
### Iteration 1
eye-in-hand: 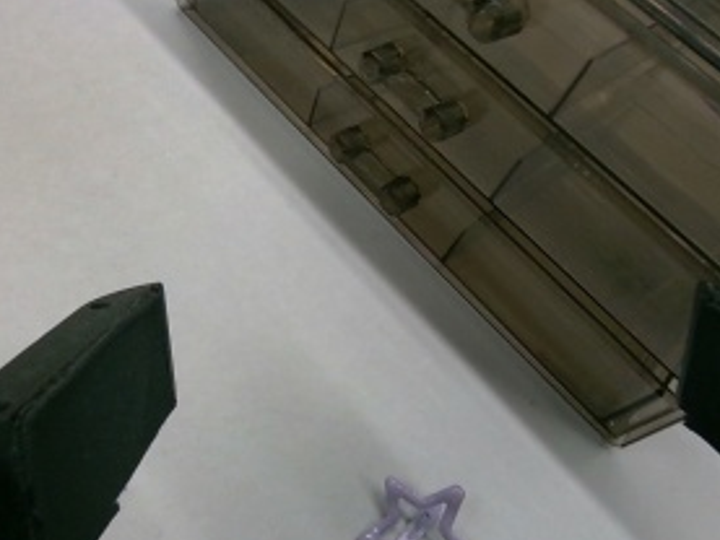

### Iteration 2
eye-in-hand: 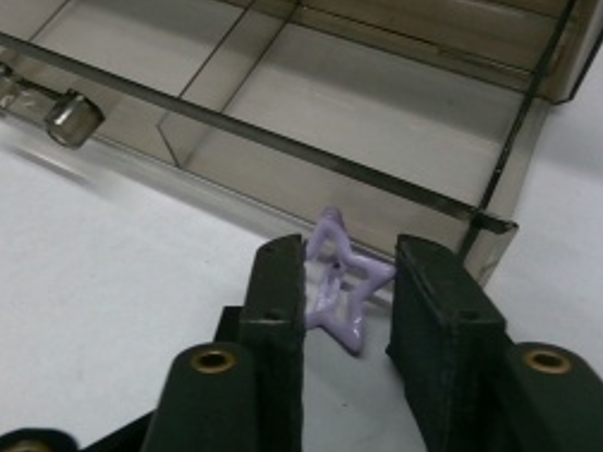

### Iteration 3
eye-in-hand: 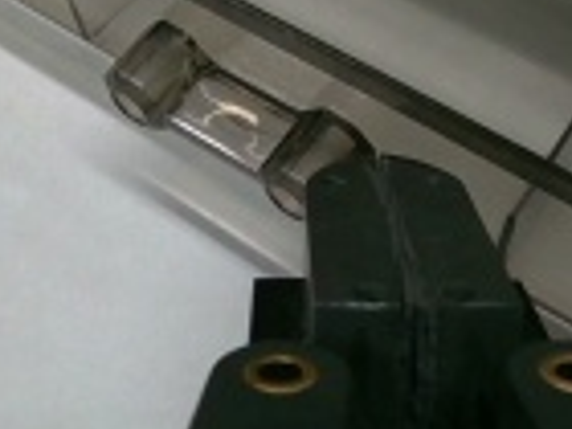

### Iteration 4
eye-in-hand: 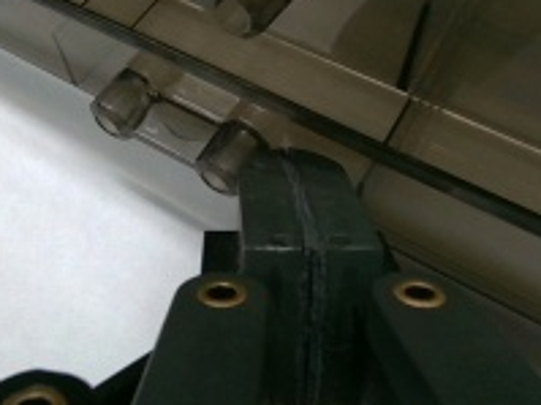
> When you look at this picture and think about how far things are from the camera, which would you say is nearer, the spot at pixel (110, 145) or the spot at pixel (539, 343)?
The spot at pixel (539, 343)
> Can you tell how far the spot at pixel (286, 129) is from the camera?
96mm
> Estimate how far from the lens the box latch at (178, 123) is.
98mm
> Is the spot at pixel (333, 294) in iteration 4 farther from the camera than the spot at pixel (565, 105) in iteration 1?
No
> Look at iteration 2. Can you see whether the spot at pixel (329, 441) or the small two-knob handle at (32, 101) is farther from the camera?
The small two-knob handle at (32, 101)
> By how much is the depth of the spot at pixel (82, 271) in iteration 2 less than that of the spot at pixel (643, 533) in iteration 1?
41mm
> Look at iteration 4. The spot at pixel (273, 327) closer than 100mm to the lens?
Yes
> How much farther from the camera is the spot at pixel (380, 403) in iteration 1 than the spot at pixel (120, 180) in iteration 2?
28mm
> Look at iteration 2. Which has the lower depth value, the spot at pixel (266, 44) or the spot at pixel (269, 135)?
The spot at pixel (269, 135)
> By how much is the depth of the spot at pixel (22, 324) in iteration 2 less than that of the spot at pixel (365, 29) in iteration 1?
51mm
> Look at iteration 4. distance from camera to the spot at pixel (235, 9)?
81mm
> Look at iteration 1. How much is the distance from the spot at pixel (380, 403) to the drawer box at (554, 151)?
84mm
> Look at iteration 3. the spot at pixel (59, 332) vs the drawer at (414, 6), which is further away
The drawer at (414, 6)
